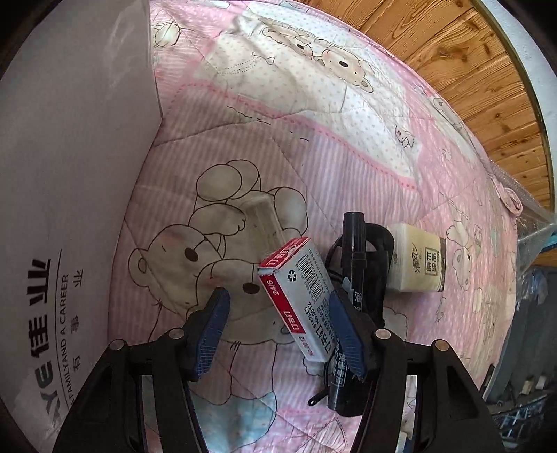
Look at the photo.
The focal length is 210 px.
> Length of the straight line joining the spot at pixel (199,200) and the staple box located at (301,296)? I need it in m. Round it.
roughly 0.08 m
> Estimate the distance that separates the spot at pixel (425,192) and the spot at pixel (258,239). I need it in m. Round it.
roughly 0.19 m
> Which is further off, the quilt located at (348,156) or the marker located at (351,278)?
the quilt
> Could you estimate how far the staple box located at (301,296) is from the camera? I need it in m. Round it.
roughly 0.11 m
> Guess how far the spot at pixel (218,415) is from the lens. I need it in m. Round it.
roughly 0.11 m
